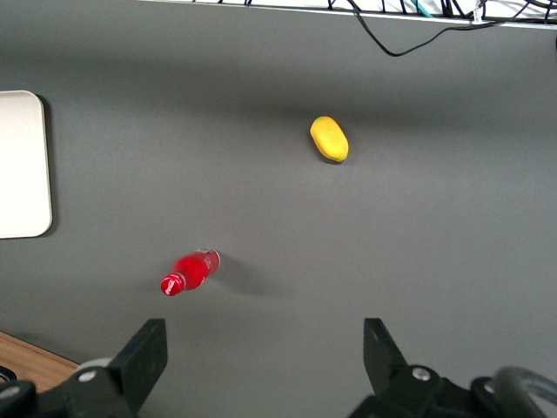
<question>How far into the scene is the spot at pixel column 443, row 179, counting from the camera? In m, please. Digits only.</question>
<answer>0.623</answer>
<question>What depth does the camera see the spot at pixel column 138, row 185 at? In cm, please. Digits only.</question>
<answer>63.3</answer>
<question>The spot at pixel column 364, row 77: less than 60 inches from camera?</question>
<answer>yes</answer>
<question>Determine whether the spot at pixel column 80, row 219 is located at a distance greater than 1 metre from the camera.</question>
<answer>no</answer>
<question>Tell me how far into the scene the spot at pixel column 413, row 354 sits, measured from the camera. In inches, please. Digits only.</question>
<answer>26.2</answer>
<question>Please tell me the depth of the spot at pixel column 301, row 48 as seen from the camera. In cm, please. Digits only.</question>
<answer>61.1</answer>
